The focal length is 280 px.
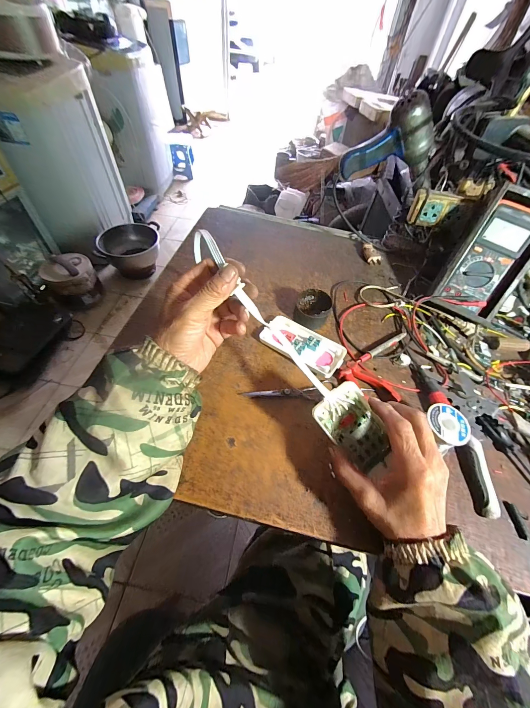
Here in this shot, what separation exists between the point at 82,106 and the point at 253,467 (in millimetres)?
1767

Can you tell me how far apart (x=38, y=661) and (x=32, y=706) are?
2.6cm

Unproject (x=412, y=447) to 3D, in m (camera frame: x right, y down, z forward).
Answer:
(0.136, 0.086, 0.257)

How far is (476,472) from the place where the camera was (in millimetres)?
347

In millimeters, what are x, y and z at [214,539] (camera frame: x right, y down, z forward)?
(-170, 625, 934)

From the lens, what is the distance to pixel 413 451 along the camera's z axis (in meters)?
0.26

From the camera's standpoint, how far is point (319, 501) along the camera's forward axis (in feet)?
1.05

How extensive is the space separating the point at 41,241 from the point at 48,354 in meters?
0.54

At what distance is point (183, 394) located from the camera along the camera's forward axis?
27.1 centimetres

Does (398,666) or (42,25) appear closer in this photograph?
(398,666)

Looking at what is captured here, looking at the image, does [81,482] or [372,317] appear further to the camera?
[372,317]

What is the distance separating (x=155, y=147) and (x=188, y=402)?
90.52 inches

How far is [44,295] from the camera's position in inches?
49.72

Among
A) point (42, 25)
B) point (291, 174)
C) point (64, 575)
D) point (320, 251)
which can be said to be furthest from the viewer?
point (291, 174)

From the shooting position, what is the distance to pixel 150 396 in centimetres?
25.1

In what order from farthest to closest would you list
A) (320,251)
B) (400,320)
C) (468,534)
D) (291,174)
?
(291,174), (320,251), (400,320), (468,534)

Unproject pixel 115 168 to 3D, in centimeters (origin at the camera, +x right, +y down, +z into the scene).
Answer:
(-83.1, -103.0, 154.5)

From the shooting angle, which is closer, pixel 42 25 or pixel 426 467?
pixel 426 467

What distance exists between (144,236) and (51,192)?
16.51 inches

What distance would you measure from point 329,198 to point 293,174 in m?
0.39

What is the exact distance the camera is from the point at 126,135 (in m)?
1.70

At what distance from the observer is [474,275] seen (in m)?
0.48

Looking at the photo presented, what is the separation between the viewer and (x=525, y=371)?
1.543 ft
